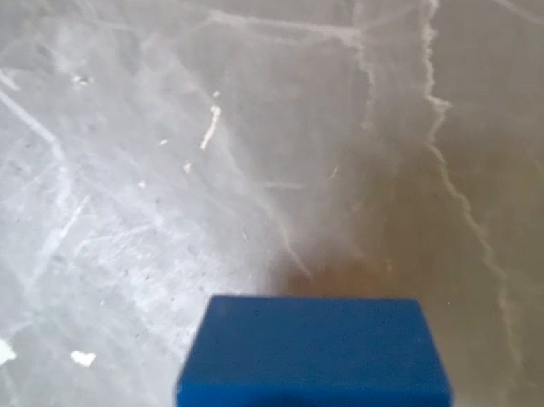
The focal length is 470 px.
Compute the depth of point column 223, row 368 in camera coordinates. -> 6.8 cm
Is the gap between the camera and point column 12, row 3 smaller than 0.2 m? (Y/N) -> Y
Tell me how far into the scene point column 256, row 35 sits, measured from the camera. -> 9.4 cm
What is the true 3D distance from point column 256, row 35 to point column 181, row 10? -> 1.6 cm
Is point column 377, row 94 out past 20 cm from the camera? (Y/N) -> N
